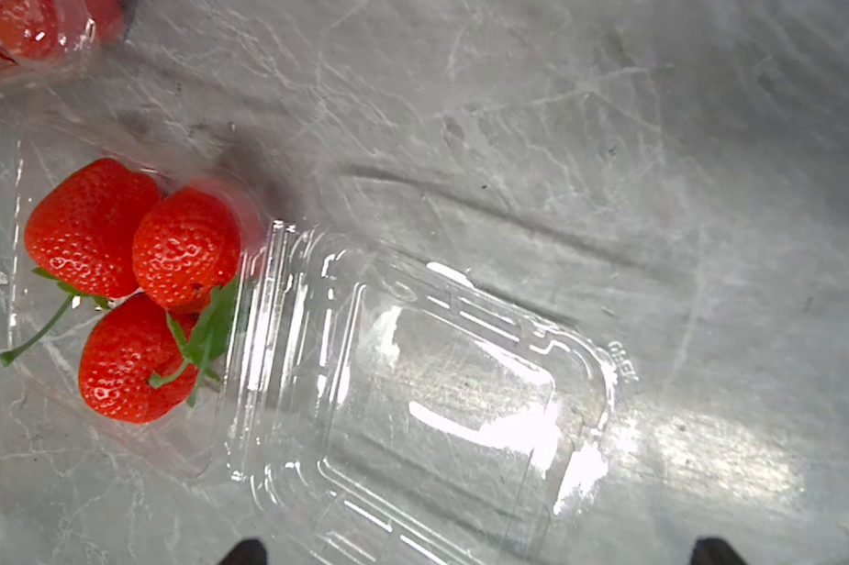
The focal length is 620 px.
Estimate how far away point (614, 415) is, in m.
0.178
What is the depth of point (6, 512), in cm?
30.8
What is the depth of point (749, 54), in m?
0.150
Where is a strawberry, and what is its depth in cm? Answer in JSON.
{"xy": [134, 374], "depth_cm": 20.9}
